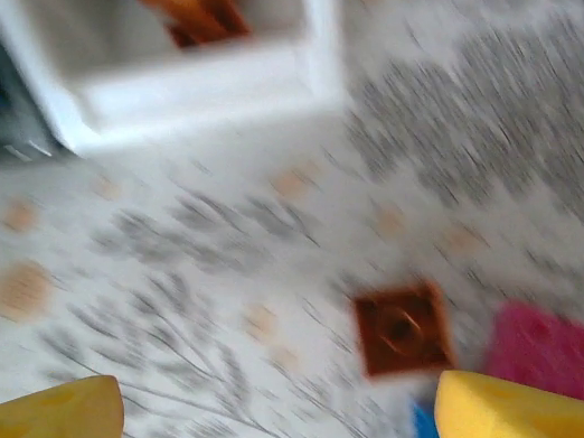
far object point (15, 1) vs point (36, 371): point (36, 371)
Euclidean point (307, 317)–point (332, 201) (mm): 52
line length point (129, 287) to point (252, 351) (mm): 65
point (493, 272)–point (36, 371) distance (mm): 206
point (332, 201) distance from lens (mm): 194
